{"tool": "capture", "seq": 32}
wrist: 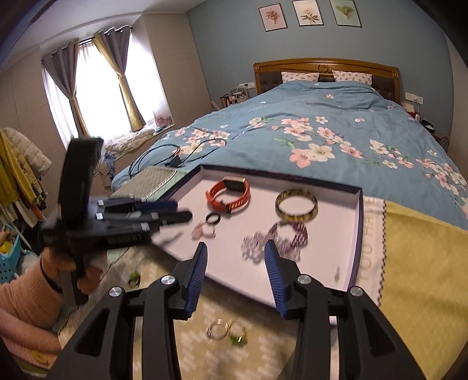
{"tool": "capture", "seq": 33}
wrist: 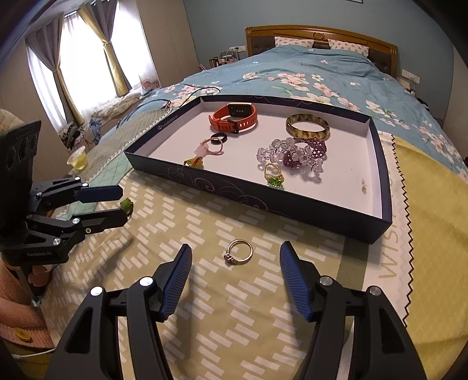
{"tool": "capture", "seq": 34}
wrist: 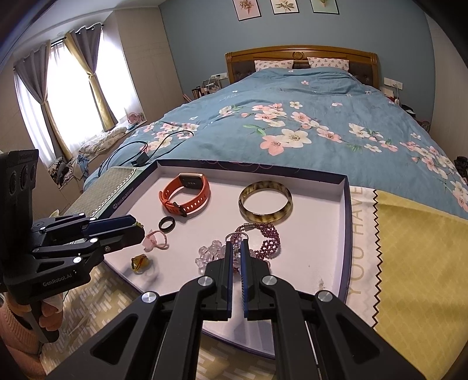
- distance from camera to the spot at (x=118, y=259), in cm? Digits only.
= 18.8
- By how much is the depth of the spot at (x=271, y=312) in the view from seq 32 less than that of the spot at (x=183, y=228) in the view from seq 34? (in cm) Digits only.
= 5.7
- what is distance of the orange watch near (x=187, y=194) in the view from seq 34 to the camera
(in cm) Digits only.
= 25.1
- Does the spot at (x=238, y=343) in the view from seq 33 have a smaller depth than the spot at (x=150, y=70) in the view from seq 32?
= Yes
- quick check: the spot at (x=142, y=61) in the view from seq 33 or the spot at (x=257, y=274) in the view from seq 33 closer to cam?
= spot at (x=257, y=274) in the view from seq 33
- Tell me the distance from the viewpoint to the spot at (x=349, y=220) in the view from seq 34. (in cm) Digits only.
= 14.0
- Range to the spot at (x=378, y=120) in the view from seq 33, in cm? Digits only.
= 37.7
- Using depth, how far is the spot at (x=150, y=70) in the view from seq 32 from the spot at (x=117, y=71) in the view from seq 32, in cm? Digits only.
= 49.3
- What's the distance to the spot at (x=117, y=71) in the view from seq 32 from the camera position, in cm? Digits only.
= 154.2
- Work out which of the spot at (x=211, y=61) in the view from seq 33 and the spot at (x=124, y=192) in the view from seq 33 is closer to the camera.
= spot at (x=124, y=192) in the view from seq 33
